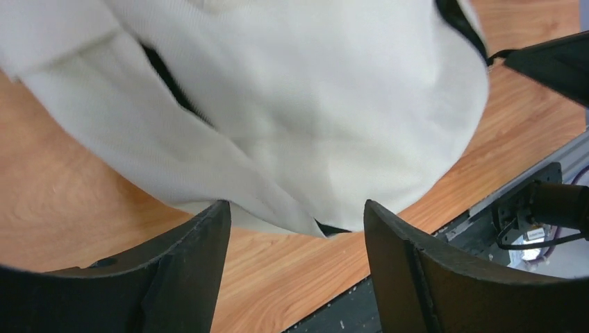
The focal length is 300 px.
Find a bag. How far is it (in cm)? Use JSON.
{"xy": [293, 107], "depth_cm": 18.2}
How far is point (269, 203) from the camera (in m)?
0.166
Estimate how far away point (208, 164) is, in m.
0.164
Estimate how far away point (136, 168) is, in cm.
15.6
